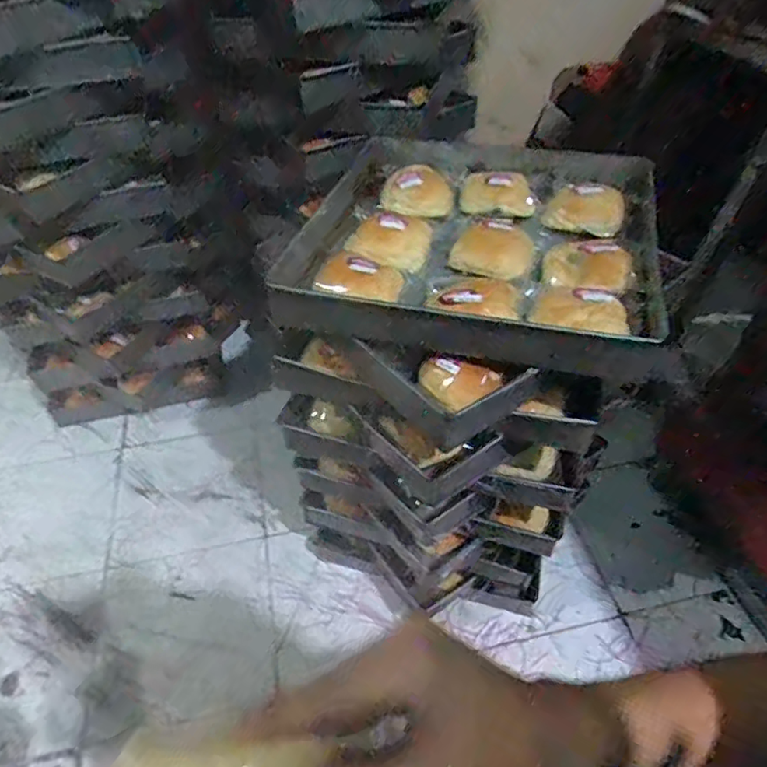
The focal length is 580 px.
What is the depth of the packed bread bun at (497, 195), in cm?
83.4
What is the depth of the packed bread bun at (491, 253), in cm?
73.5
